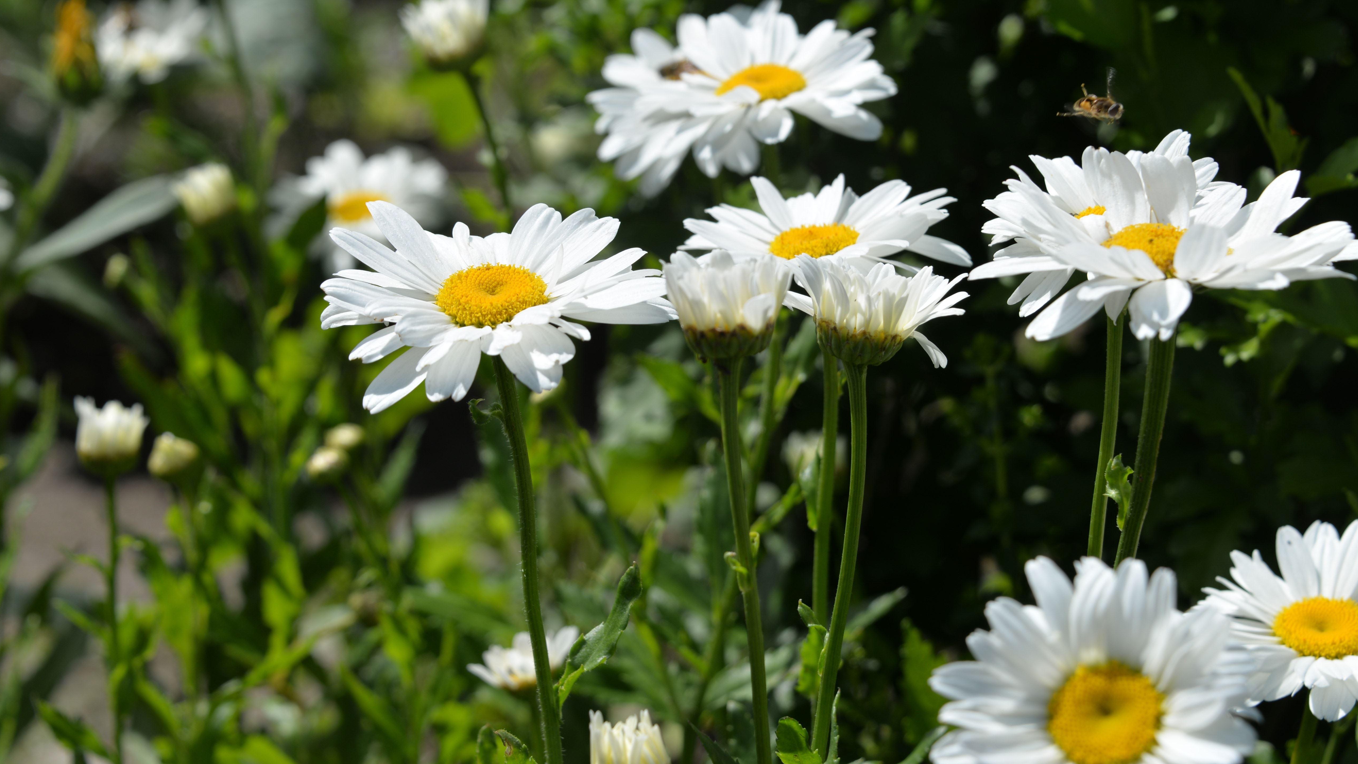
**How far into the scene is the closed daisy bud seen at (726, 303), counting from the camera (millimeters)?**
495 millimeters

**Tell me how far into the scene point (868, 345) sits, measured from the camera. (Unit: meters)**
0.510 meters

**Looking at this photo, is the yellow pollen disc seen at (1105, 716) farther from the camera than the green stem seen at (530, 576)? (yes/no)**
no

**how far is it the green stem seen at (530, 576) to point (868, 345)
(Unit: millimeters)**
105 millimeters

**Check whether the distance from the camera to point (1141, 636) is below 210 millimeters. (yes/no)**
no

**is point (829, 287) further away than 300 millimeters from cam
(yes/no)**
yes

